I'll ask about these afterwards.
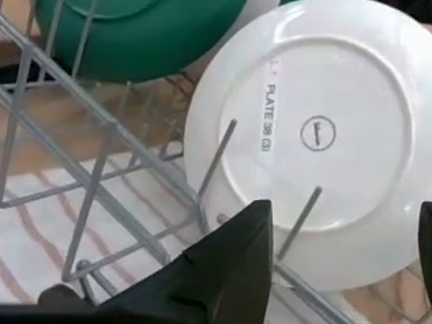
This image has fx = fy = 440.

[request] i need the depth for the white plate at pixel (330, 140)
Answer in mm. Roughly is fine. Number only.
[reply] 293
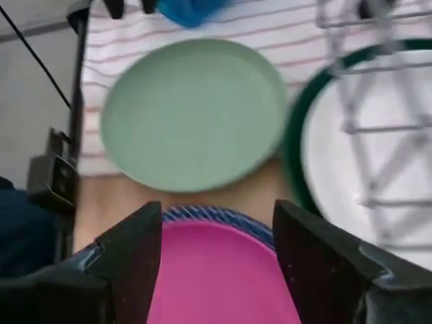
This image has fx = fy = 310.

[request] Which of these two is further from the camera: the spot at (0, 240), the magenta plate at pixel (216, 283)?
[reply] spot at (0, 240)
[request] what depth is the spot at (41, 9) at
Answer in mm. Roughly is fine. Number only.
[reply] 1584
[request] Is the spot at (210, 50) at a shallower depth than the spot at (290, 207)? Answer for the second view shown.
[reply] no
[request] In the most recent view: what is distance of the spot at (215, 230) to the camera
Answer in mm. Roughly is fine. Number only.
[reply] 264
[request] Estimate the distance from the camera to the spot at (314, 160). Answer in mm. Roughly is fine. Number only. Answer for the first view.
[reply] 296
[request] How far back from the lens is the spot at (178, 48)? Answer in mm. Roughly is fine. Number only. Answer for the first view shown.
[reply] 422
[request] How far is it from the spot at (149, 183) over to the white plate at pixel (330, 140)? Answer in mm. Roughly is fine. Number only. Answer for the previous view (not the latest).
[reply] 187
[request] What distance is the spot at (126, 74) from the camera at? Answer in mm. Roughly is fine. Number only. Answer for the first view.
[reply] 450
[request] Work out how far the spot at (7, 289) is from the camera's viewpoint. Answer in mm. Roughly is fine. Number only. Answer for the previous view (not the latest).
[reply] 290
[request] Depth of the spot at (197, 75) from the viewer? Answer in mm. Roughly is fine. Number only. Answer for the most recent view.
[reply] 367
